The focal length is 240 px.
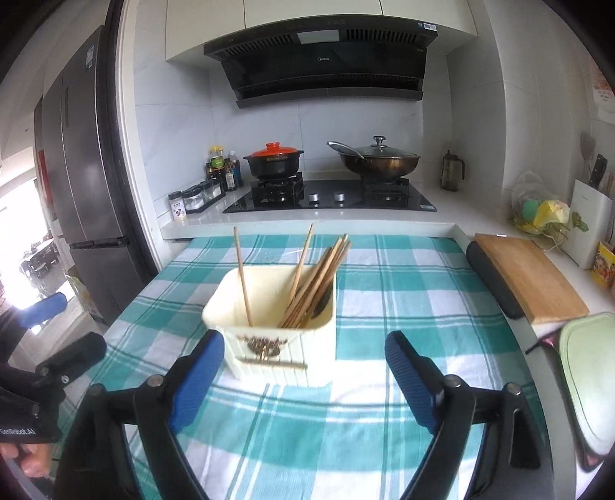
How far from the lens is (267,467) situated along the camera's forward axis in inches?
8.02

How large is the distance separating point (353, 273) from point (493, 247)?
355mm

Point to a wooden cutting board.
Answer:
[527, 277]

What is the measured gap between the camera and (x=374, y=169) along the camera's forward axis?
742 mm

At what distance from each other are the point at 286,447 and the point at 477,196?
1039 millimetres

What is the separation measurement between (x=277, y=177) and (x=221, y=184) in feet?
1.22

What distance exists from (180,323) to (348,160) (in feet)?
2.45

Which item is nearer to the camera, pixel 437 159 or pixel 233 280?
pixel 233 280

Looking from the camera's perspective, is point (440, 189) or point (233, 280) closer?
point (233, 280)

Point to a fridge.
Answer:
(81, 173)

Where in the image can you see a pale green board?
(588, 381)

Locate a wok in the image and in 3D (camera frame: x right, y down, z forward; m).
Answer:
(379, 162), at (0.254, -0.349, 0.712)

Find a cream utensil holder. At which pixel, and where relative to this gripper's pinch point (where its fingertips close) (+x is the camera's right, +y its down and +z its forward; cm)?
[275, 339], offset (-3.2, 4.3, 12.0)

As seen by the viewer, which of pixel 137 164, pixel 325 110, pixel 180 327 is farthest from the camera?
pixel 325 110

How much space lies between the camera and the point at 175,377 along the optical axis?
7.4 cm

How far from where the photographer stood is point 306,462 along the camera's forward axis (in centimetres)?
20.8

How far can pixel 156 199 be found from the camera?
2.462ft

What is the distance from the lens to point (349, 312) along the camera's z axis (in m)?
0.43

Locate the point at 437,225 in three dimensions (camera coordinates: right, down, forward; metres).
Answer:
(0.394, -0.120, 0.609)

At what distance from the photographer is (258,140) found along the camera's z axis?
110.3 centimetres

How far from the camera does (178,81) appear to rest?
0.71 m

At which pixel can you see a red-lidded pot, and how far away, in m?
[274, 162], 0.834 m

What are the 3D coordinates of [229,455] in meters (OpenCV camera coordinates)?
(-0.094, 0.239, 0.215)
